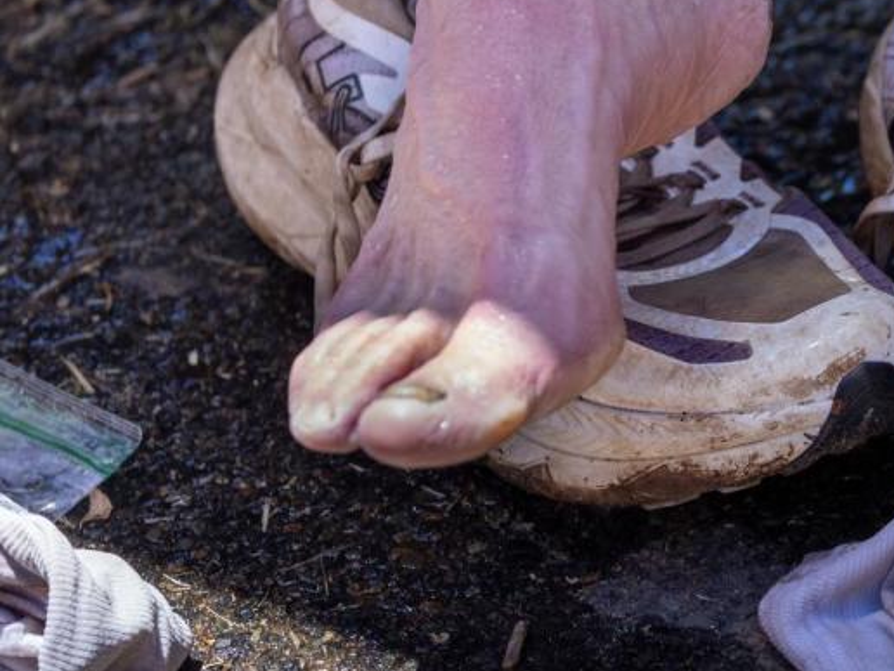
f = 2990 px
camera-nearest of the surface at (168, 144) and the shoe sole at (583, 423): the shoe sole at (583, 423)
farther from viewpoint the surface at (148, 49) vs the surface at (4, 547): the surface at (148, 49)
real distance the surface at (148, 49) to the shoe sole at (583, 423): 37.1 centimeters
